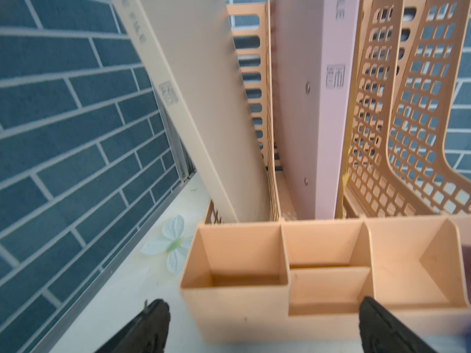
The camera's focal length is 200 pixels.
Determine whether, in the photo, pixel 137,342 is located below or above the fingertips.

Pixel 137,342 appears below the fingertips in the photo.

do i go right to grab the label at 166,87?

nope

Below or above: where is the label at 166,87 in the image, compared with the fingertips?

The label at 166,87 appears above the fingertips in the image.

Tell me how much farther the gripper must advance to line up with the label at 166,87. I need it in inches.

Looks like 3.5 in.

